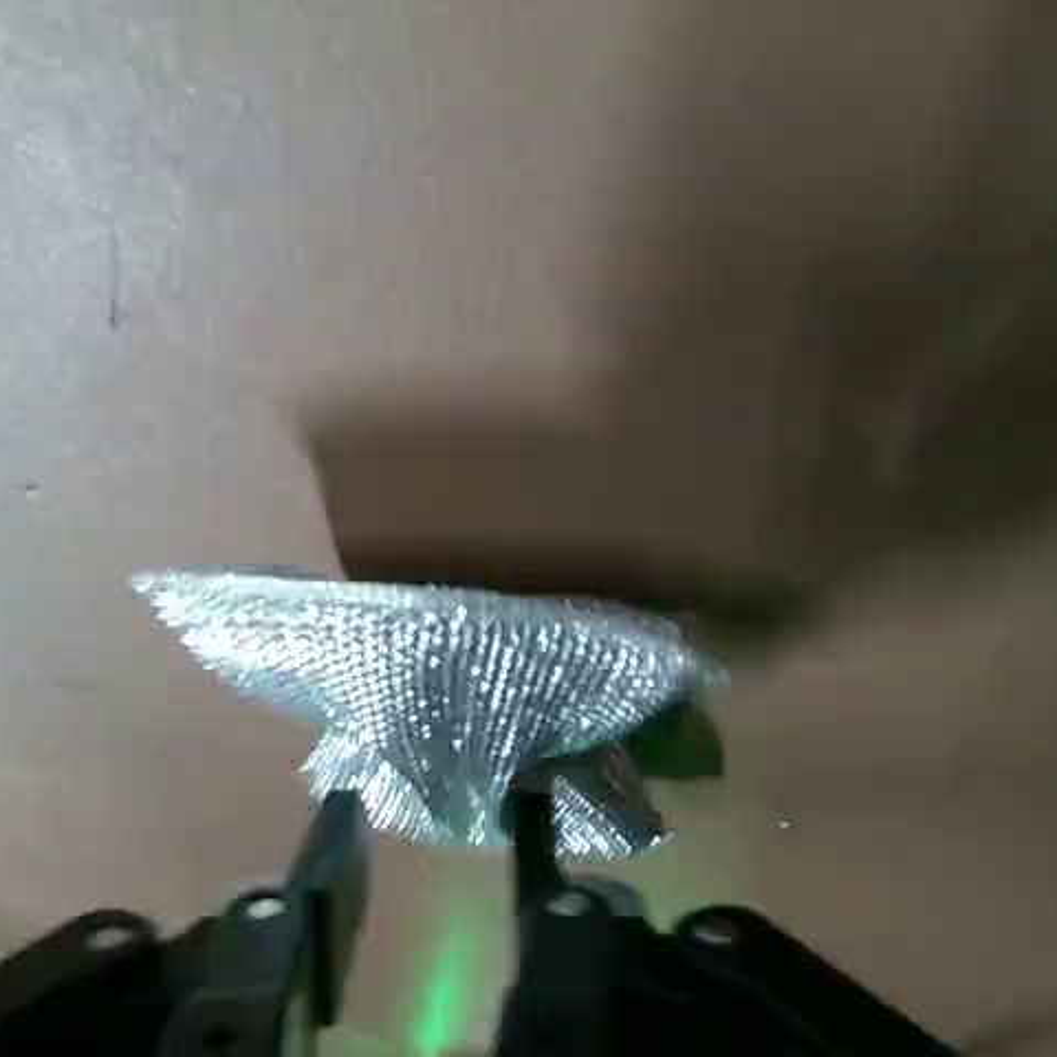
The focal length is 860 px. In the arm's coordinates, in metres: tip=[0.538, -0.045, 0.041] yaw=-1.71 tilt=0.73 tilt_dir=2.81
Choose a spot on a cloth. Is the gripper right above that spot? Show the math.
Cloth: at (432, 679)
Going straight down, the gripper lands at: (440, 830)
Offset right in the image ≈ 0.000 m
Offset up in the image ≈ 0.044 m
Image right, in the arm's axes = (cos(yaw), sin(yaw)) = (cos(-1.71), sin(-1.71)) = (-0.139, -0.990)
Image up, in the arm's axes = (-sin(yaw), cos(yaw)) = (0.990, -0.139)
Move = offset right * image right + offset up * image up = 0.000 * (-0.139, -0.990) + 0.044 * (0.990, -0.139) = (0.044, -0.006) m
Target = tip + move = (0.538, -0.045) + (0.044, -0.006) = (0.582, -0.051) m
Distance to move = sqrt(0.044^2 + (-0.006)^2) = 0.044 m
Lined up (within 0.02 m)? 0.044 >= 0.02, so no
